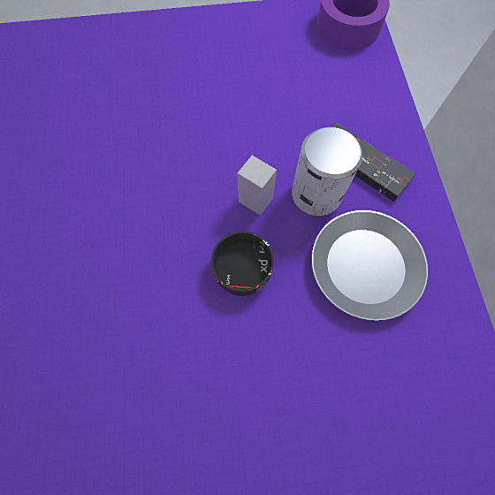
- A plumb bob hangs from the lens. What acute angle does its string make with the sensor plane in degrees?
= 70
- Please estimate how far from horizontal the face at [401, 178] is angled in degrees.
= 0
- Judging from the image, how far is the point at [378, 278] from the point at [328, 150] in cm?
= 18.5
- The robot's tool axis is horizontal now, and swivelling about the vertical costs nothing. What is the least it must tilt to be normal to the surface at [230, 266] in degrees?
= 90
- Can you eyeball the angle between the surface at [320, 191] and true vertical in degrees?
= 0
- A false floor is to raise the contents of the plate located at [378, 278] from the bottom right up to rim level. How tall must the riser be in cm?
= 1.5
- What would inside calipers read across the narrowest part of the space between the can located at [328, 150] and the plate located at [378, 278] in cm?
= 1.4
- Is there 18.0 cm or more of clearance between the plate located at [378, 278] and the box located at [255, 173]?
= No.
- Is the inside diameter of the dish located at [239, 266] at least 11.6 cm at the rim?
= No.
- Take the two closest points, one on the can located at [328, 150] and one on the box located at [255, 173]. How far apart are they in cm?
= 2.8
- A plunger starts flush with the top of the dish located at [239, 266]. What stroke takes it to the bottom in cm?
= 2.9
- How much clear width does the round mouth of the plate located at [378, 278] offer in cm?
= 14.9
